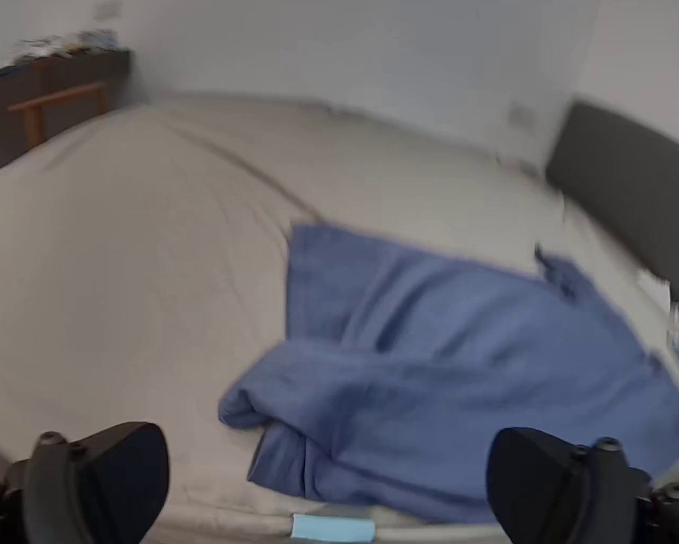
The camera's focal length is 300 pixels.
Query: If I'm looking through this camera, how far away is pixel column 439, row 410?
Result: It's 9.0 inches away.
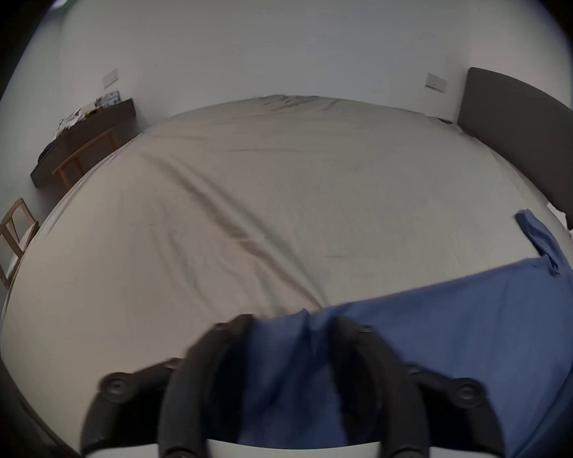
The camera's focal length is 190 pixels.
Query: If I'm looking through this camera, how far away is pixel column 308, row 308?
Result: It's 4.4 inches away.
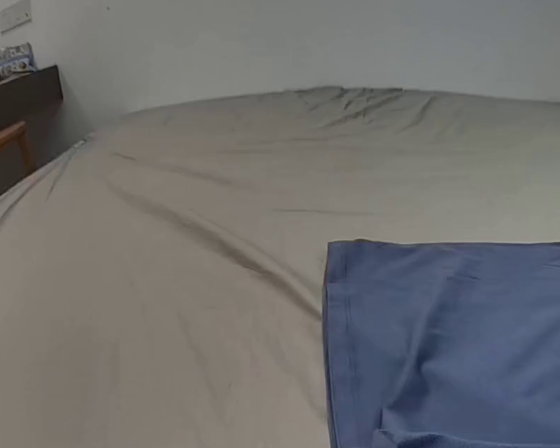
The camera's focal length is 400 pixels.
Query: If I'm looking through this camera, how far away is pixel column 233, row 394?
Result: It's 11.2 inches away.
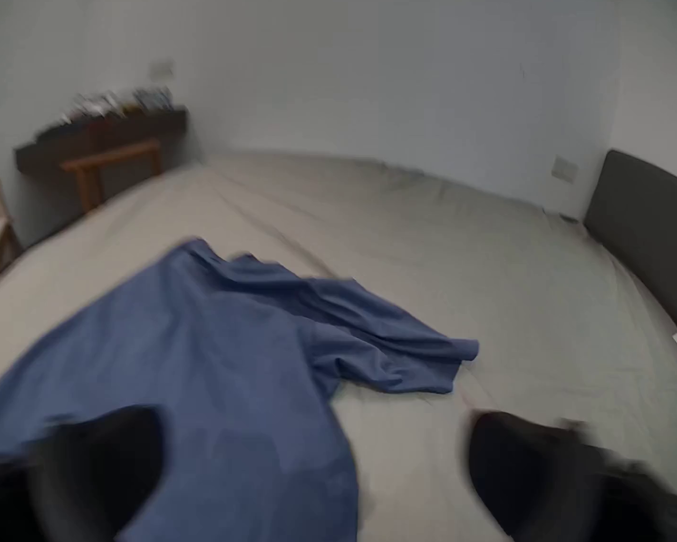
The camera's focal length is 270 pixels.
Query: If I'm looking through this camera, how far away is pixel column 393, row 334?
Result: It's 10.9 inches away.
